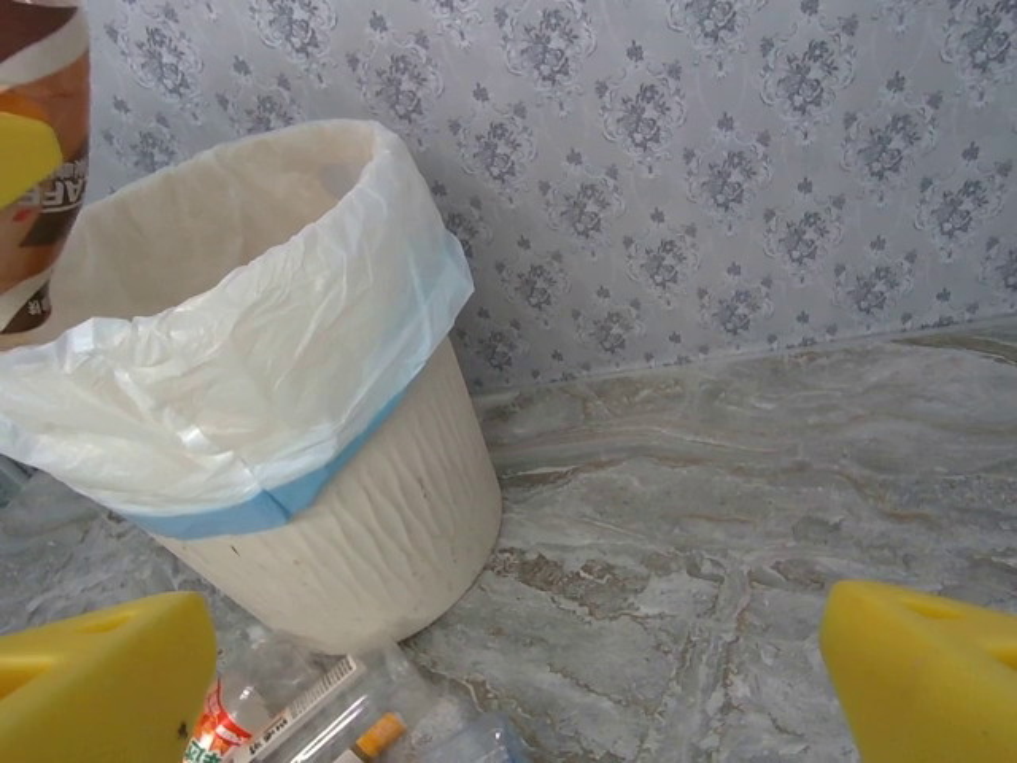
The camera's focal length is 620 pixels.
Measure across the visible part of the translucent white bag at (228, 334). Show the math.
Actual size ≈ 26.8 cm
Edges: (125, 515), (352, 121)
Size in the image = √((352 − 125)² + (515 − 121)²) = 455 px
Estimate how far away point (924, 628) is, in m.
0.073
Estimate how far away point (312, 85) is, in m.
0.475
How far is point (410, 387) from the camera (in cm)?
35.4
